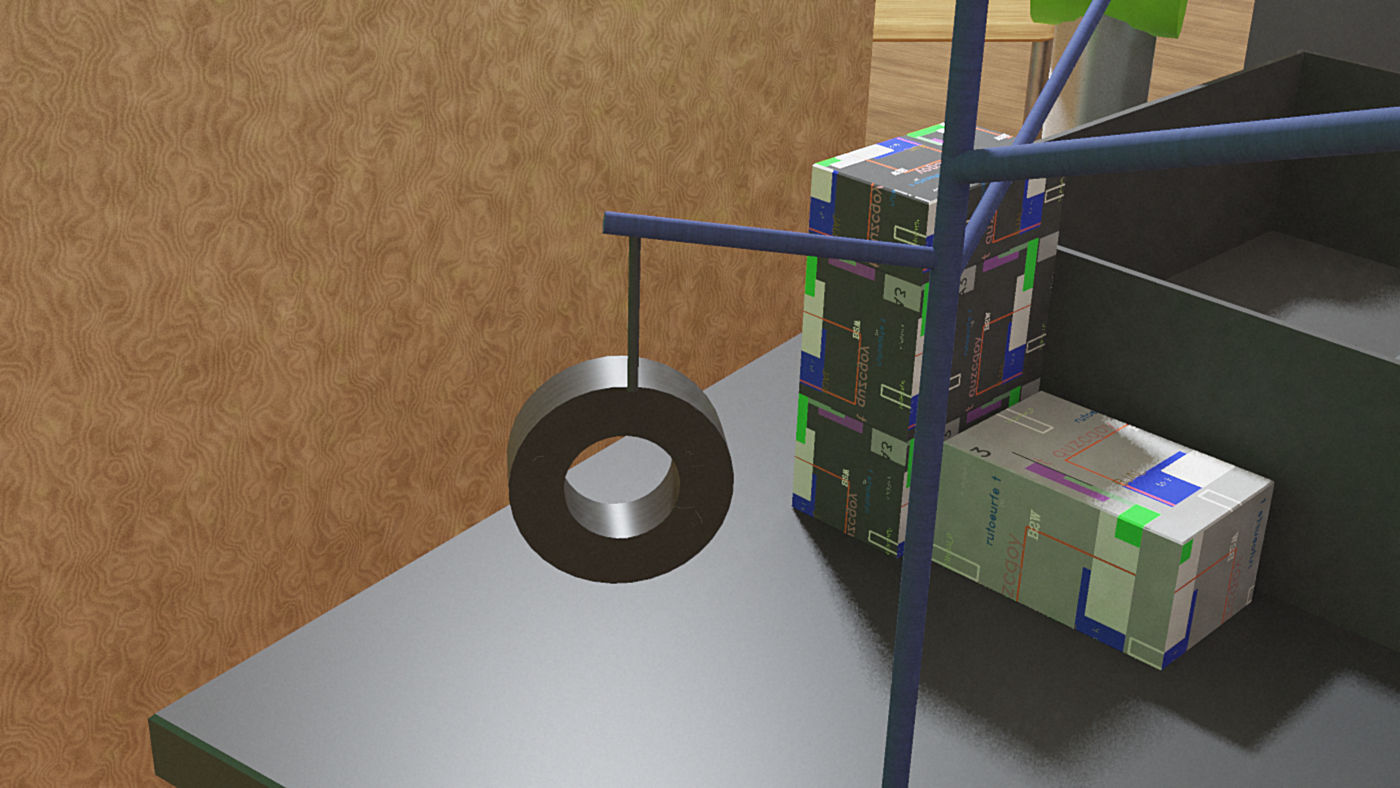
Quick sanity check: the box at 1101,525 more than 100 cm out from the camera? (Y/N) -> N
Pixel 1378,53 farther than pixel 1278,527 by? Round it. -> 71 cm
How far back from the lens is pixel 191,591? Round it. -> 100 cm
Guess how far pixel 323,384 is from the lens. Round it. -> 104 cm
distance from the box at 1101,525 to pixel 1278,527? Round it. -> 9 cm
